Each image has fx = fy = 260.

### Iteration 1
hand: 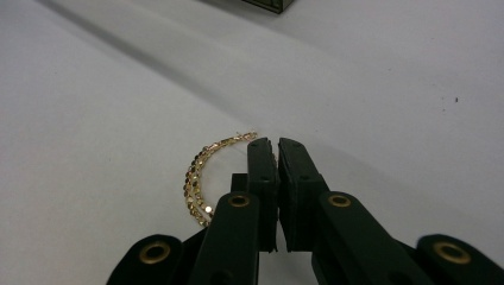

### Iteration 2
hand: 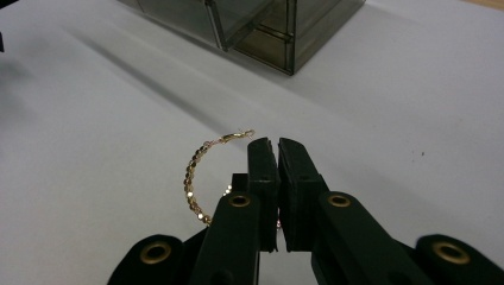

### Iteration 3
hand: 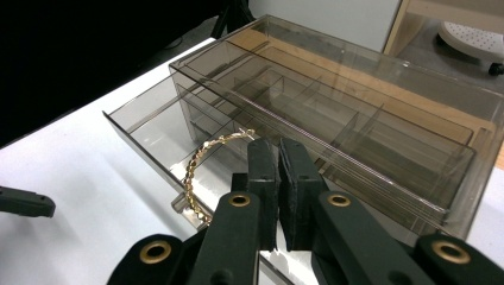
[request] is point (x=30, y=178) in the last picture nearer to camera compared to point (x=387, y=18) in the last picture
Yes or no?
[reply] Yes
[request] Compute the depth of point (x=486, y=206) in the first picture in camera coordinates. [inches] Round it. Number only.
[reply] 4
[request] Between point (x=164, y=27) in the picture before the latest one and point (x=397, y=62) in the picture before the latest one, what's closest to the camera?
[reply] point (x=397, y=62) in the picture before the latest one
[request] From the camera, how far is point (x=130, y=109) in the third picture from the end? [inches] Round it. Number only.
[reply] 6
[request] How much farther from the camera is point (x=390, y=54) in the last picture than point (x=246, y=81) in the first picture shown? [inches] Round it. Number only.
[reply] 45
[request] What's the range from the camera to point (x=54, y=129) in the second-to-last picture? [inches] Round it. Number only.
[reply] 9
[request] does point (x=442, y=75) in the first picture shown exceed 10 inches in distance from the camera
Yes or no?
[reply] No
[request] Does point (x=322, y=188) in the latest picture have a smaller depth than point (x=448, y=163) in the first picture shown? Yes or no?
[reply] Yes
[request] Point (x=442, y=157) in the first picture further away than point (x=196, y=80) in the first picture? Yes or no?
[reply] No
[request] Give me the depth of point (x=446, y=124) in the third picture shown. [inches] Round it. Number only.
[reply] 8
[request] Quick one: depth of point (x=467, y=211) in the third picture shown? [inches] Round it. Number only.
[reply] 5
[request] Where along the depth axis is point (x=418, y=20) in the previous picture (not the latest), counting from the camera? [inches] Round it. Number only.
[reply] 10
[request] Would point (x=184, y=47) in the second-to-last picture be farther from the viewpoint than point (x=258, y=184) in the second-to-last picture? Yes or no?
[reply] Yes
